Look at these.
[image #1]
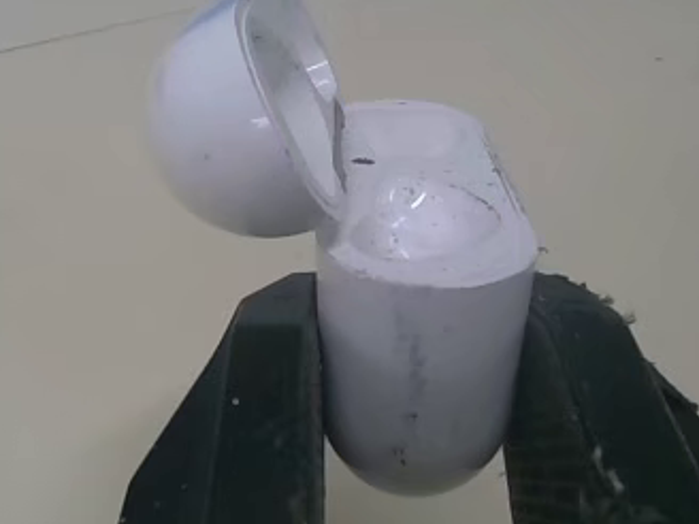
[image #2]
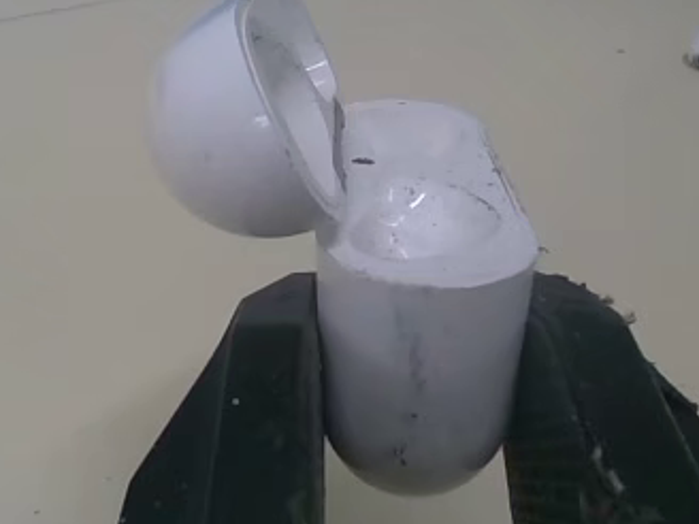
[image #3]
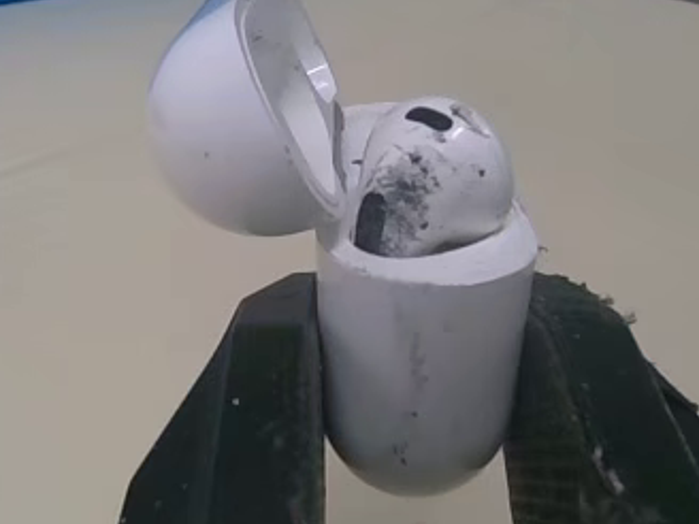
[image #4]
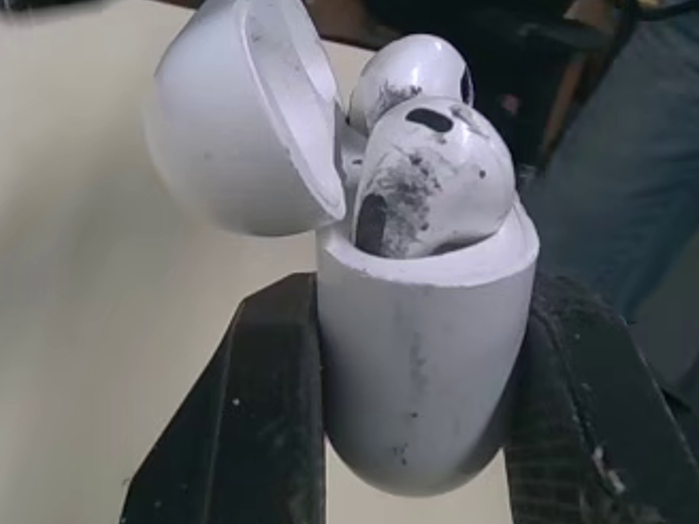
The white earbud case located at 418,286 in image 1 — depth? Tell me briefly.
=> About 7.1 centimeters.
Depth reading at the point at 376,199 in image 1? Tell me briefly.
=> 7.9 centimeters, roughly.
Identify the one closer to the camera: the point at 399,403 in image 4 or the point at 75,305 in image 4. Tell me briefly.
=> The point at 399,403 in image 4, I think.
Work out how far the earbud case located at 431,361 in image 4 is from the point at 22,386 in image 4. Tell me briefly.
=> I get 18.1 centimeters.
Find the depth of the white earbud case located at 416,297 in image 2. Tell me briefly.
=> Depth: 7.2 centimeters.
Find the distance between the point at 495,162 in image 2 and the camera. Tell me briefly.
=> Somewhere near 8.6 centimeters.
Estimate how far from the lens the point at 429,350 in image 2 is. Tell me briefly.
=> About 7.4 centimeters from the camera.
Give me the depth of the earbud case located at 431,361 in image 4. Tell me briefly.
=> Approximately 7.3 centimeters.
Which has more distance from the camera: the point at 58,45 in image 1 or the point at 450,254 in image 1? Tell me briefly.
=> Looks like the point at 58,45 in image 1.
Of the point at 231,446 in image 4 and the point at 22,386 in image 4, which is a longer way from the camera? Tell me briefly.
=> the point at 22,386 in image 4
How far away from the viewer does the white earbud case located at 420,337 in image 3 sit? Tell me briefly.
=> Looks like 7.2 centimeters.
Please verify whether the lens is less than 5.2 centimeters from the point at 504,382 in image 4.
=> No.
